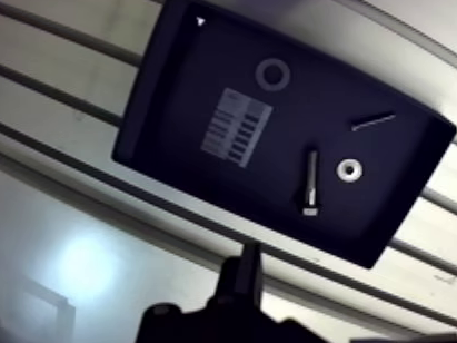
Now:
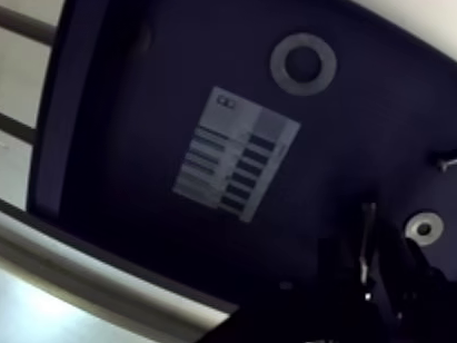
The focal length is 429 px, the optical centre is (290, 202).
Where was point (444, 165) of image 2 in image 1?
[354, 128]
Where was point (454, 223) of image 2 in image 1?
[369, 166]
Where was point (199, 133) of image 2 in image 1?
[216, 113]
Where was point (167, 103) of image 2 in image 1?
[199, 96]
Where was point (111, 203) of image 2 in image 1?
[162, 157]
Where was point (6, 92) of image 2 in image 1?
[96, 91]
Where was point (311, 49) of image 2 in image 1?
[277, 66]
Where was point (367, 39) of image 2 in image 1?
[306, 59]
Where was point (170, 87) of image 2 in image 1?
[201, 87]
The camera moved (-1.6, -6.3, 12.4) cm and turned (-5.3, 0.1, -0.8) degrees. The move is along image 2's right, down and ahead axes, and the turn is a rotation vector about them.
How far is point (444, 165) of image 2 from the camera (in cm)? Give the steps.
Match in image 1: (354, 128)
Lens distortion: too large to triangulate
Depth by eye ≈ 16.0 cm
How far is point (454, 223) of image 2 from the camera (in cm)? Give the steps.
Match in image 1: (369, 166)
Lens distortion: too large to triangulate
Depth by eye ≈ 18.1 cm
